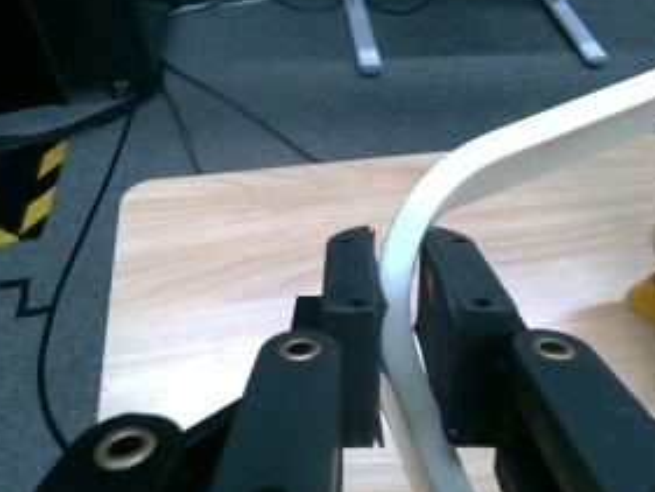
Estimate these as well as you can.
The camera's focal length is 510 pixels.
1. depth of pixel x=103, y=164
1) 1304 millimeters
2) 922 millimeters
1
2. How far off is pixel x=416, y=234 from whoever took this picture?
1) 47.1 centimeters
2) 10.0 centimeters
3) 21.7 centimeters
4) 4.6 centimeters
2
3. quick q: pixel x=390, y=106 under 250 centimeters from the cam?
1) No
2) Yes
2
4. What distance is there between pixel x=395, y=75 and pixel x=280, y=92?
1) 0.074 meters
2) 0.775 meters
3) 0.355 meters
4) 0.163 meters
3
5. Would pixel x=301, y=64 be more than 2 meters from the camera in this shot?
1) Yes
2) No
2
